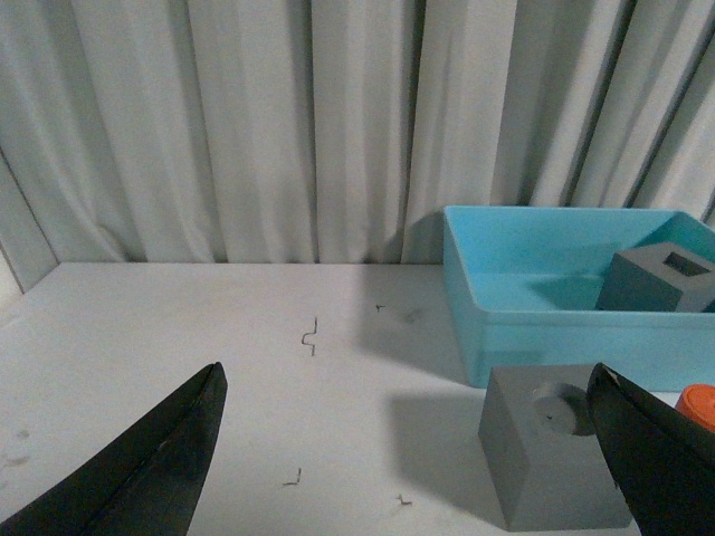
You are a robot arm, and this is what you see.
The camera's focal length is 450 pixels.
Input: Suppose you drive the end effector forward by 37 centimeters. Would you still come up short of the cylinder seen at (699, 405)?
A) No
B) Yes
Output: A) No
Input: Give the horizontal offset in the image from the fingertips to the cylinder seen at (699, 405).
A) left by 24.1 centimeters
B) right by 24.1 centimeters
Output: B) right by 24.1 centimeters
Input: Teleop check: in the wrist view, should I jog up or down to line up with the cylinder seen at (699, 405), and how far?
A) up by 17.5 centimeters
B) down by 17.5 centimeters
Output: B) down by 17.5 centimeters
